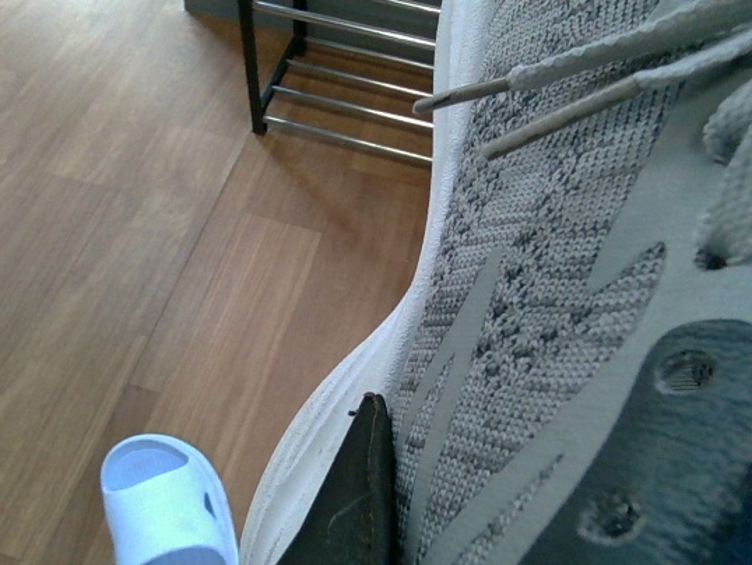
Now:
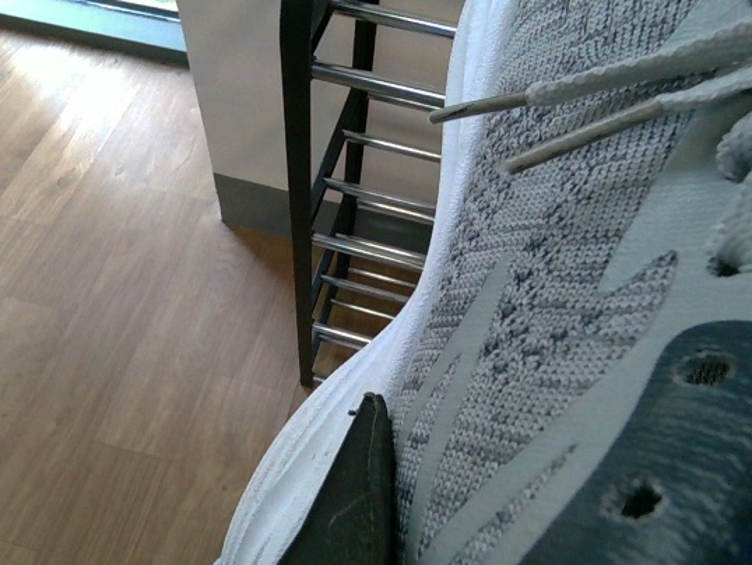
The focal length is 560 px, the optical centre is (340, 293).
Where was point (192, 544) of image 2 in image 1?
hidden
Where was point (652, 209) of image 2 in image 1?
moved
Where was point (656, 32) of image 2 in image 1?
moved
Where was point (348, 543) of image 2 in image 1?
on the gripper
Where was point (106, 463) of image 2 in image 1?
hidden
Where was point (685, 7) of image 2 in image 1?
moved
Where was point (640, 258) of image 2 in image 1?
moved
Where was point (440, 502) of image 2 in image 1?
on the gripper
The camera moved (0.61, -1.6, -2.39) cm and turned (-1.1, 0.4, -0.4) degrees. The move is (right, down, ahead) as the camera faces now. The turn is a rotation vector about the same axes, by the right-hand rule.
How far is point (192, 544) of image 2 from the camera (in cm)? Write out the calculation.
Same point in image 1: hidden, so can't triangulate
Depth by eye ≈ 61.2 cm
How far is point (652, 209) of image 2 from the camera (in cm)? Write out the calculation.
Same point in image 1: it moved, so can't triangulate
Depth by eye ≈ 7.0 cm
